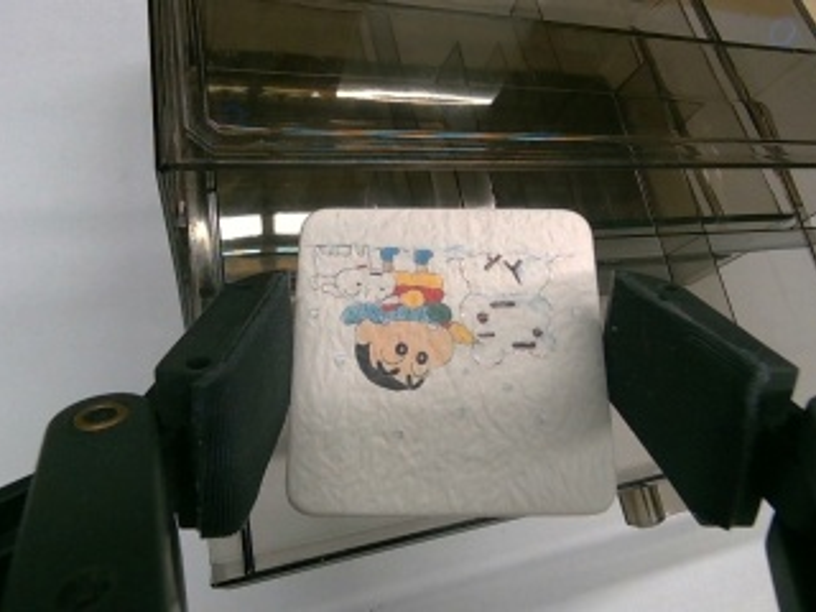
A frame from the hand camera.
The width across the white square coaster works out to 2in.
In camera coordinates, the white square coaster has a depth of 4in.
